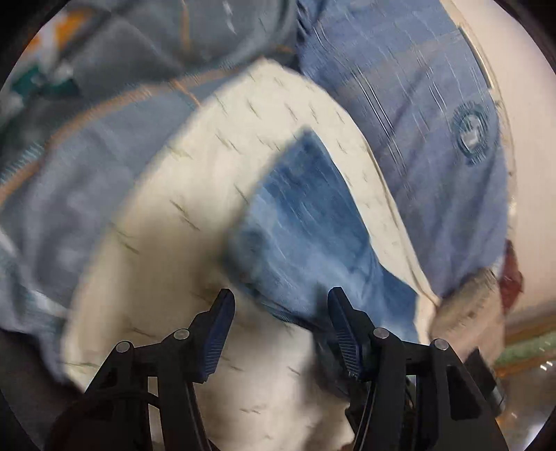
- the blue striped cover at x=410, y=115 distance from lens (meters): 0.307
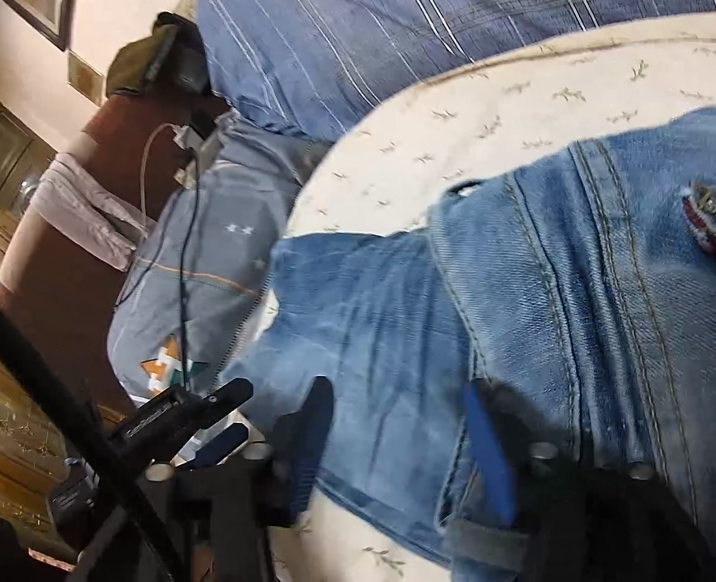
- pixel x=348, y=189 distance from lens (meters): 0.345
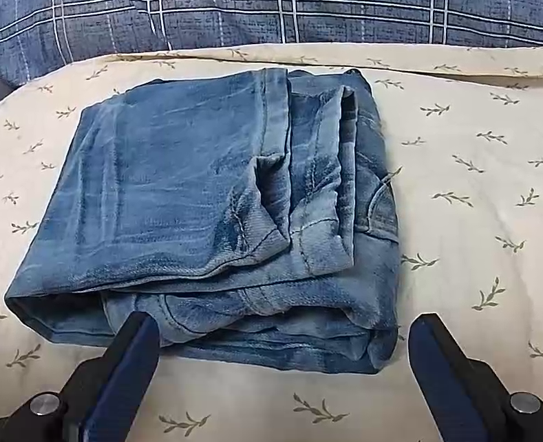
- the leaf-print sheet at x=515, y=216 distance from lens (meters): 0.241
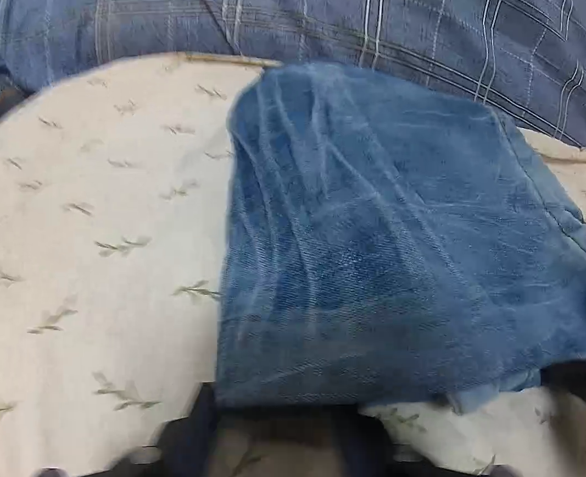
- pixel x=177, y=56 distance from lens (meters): 0.292
